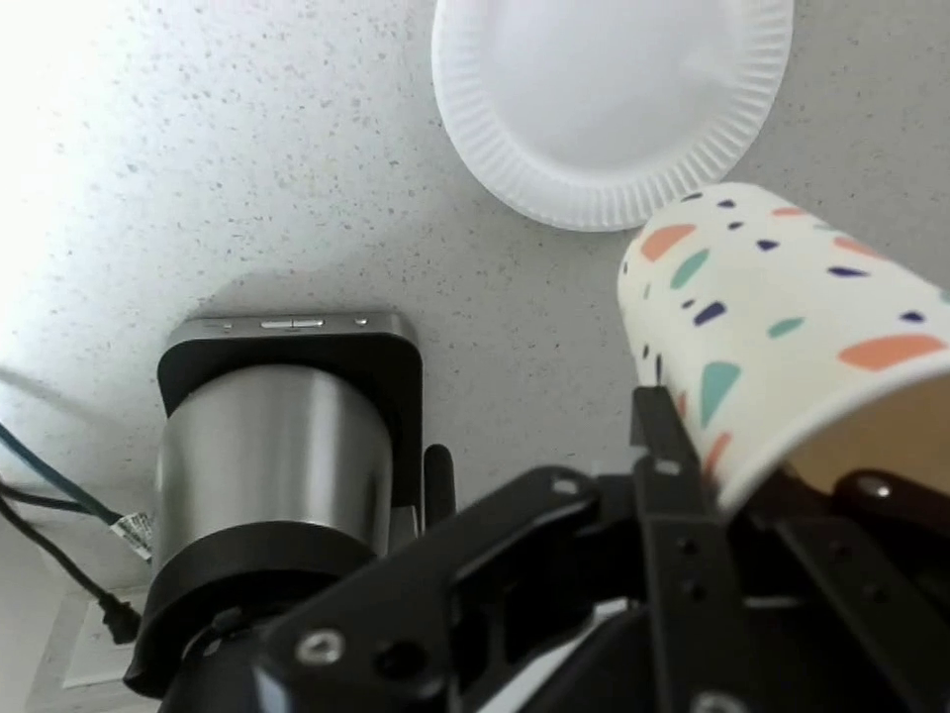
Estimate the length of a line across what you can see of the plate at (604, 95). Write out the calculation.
True span ≈ 21.4 cm
Edges: (441, 115), (767, 115)
Span in the image = 767 − 441 = 326 px
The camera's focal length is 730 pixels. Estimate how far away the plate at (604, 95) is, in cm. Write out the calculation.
Distance = focal length × true span ÷ span in the image = 730 × 21.4 ÷ 326 = 47.9 cm
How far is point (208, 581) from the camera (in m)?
0.352
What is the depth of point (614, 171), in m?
0.497
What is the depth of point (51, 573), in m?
0.600
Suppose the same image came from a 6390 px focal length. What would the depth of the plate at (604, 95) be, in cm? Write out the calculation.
Distance = focal length × true span ÷ span in the image = 6390 × 21.4 ÷ 326 = 419.5 cm
